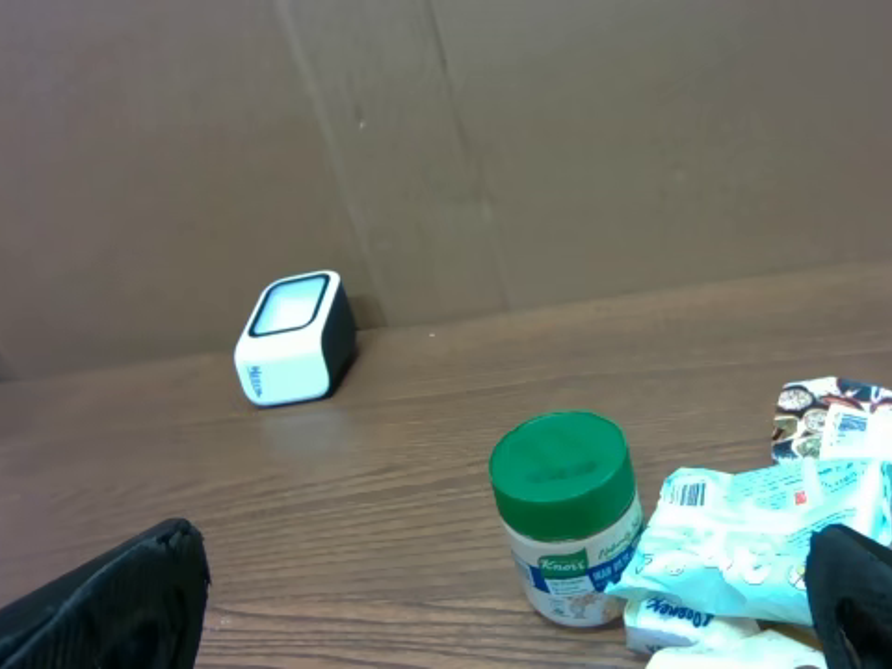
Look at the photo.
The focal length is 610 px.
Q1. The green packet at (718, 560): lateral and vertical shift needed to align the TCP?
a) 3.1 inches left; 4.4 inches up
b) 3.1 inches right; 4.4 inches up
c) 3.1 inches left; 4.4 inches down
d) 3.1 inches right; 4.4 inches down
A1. d)

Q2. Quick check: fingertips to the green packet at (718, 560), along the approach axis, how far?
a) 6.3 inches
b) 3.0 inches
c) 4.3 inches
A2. c)

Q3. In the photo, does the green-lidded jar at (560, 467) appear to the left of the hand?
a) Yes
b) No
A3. b)

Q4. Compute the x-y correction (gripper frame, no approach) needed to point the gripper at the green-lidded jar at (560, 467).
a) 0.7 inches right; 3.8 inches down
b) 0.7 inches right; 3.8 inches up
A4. a)

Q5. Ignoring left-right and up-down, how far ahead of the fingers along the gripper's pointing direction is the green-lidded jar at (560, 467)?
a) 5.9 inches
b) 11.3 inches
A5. a)

